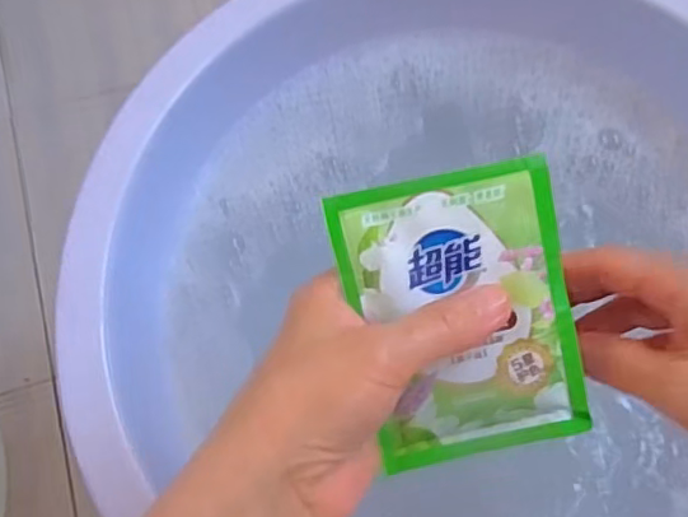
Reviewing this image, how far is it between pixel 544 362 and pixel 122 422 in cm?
21.8

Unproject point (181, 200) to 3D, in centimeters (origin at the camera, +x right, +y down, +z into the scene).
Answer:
(-9.8, -3.5, 45.5)

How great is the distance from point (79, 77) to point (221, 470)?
72.4 centimetres

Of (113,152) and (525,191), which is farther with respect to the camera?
(113,152)

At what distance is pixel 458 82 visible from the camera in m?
0.491

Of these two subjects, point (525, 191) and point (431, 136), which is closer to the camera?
point (525, 191)

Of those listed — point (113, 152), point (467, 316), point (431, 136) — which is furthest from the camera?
point (431, 136)

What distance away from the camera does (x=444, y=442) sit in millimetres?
278

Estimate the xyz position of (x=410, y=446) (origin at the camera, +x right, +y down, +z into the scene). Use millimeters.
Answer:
(25, 70, 277)

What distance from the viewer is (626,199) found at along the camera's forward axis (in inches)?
18.21

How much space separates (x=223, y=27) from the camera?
1.472 ft

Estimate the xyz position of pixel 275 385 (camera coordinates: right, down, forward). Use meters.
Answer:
(-0.022, 0.040, 0.235)

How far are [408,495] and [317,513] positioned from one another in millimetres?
191

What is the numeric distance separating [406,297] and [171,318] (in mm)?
222

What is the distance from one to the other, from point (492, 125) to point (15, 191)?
53.8 centimetres

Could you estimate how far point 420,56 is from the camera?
49.5 cm

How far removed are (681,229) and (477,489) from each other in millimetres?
204

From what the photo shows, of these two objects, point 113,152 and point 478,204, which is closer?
point 478,204

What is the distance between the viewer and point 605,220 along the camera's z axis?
0.461m

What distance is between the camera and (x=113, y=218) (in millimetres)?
408

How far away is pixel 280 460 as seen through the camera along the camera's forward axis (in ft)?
0.737

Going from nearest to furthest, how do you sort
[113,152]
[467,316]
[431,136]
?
[467,316] → [113,152] → [431,136]

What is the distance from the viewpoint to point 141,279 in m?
0.422
